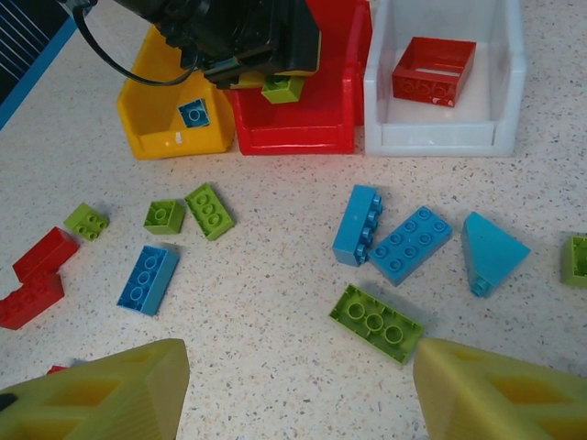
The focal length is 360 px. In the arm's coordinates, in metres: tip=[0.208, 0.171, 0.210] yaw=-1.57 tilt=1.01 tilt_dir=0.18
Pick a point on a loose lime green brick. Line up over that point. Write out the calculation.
Loose lime green brick: pixel (376, 323)
Spot straight below the gripper: (377, 404)
Offset right in the picture ≈ 0.007 m
Offset up in the picture ≈ 0.055 m
Picture right, in the arm's axes = (cos(yaw), sin(yaw)) = (cos(-1.57), sin(-1.57)) = (0.001, -1.000)
Picture up, in the arm's axes = (-sin(yaw), cos(yaw)) = (1.000, 0.001)
Move = offset right · picture right + offset up · picture up = 0.007 · (0.001, -1.000) + 0.055 · (1.000, 0.001) = (0.055, -0.007) m
New position = tip + move = (0.208, 0.171) + (0.055, -0.007) = (0.263, 0.164) m
Distance to move = √(0.055² + (-0.007)²) = 0.055 m
Lined up to begin with (within 0.02 m)? 0.055 ≥ 0.02, so no
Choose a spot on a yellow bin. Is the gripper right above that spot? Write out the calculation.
Yellow bin: pixel (156, 119)
Spot straight below the gripper: (377, 404)
Offset right in the picture ≈ -0.231 m
Offset up in the picture ≈ 0.320 m
Picture right, in the arm's axes = (cos(yaw), sin(yaw)) = (cos(-1.57), sin(-1.57)) = (0.001, -1.000)
Picture up, in the arm's axes = (-sin(yaw), cos(yaw)) = (1.000, 0.001)
Move = offset right · picture right + offset up · picture up = -0.231 · (0.001, -1.000) + 0.320 · (1.000, 0.001) = (0.320, 0.231) m
New position = tip + move = (0.208, 0.171) + (0.320, 0.231) = (0.528, 0.402) m
Distance to move = √(0.320² + 0.231²) = 0.395 m
Lined up (within 0.02 m)? 0.395 ≥ 0.02, so no
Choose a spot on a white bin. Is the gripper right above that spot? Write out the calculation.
White bin: pixel (440, 137)
Spot straight below the gripper: (377, 404)
Offset right in the picture ≈ 0.081 m
Offset up in the picture ≈ 0.203 m
Picture right, in the arm's axes = (cos(yaw), sin(yaw)) = (cos(-1.57), sin(-1.57)) = (0.001, -1.000)
Picture up, in the arm's axes = (-sin(yaw), cos(yaw)) = (1.000, 0.001)
Move = offset right · picture right + offset up · picture up = 0.081 · (0.001, -1.000) + 0.203 · (1.000, 0.001) = (0.203, -0.081) m
New position = tip + move = (0.208, 0.171) + (0.203, -0.081) = (0.411, 0.090) m
Distance to move = √(0.203² + (-0.081)²) = 0.219 m
Lined up (within 0.02 m)? 0.219 ≥ 0.02, so no
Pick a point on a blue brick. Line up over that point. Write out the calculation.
Blue brick: pixel (193, 111)
Spot straight below the gripper: (377, 404)
Offset right in the picture ≈ -0.180 m
Offset up in the picture ≈ 0.322 m
Picture right, in the arm's axes = (cos(yaw), sin(yaw)) = (cos(-1.57), sin(-1.57)) = (0.001, -1.000)
Picture up, in the arm's axes = (-sin(yaw), cos(yaw)) = (1.000, 0.001)
Move = offset right · picture right + offset up · picture up = -0.180 · (0.001, -1.000) + 0.322 · (1.000, 0.001) = (0.322, 0.180) m
New position = tip + move = (0.208, 0.171) + (0.322, 0.180) = (0.530, 0.351) m
Distance to move = √(0.322² + 0.180²) = 0.369 m
Lined up to begin with (within 0.02 m)? 0.369 ≥ 0.02, so no
